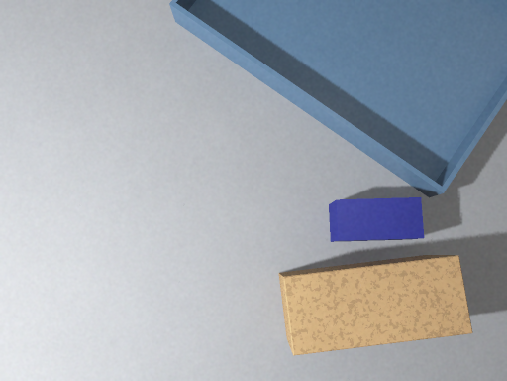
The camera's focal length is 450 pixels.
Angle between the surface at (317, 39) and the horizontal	0°
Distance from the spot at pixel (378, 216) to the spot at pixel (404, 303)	75 mm
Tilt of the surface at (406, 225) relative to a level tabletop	0°
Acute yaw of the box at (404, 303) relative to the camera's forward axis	84°
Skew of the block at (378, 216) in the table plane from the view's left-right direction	2°
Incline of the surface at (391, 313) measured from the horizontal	0°
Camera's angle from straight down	8°
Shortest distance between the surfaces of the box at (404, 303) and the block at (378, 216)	16 mm
